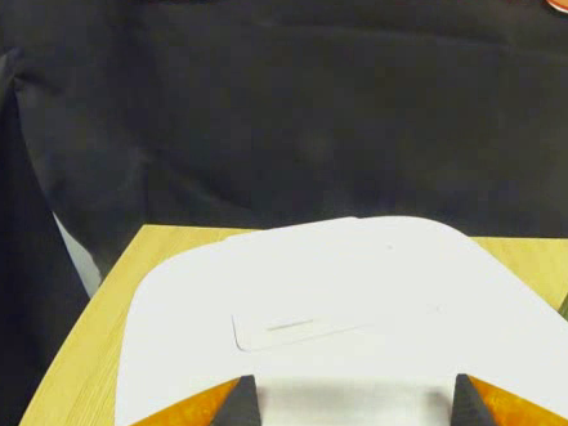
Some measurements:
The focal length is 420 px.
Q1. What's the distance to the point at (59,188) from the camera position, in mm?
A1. 804 mm.

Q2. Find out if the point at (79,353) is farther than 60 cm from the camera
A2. No.

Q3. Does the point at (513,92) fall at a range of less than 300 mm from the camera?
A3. No.

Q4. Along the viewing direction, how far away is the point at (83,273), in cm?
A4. 94.3 cm.

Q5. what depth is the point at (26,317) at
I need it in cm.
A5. 75.1 cm.

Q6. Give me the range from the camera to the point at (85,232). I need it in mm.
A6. 874 mm.

